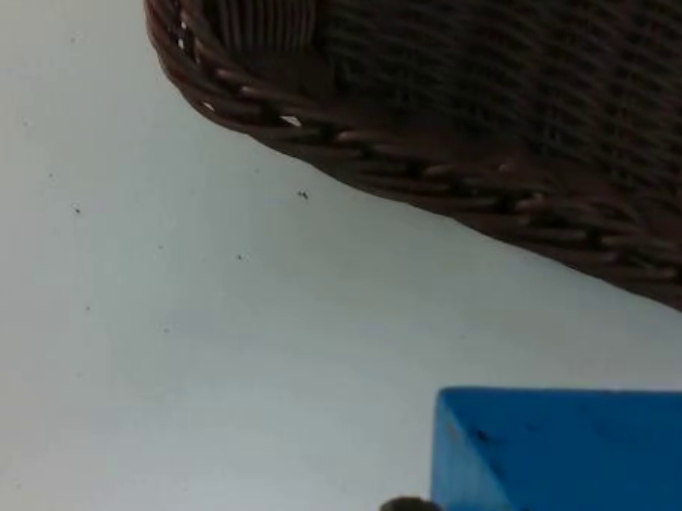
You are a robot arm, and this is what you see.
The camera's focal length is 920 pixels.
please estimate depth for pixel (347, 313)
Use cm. Around 29.7 centimeters
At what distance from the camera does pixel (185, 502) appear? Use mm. Around 285 millimeters
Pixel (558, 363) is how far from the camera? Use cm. Around 29.9 centimeters
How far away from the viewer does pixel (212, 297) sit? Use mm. Around 295 millimeters
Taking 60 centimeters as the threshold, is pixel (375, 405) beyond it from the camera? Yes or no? No
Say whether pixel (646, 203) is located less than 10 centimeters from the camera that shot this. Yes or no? No
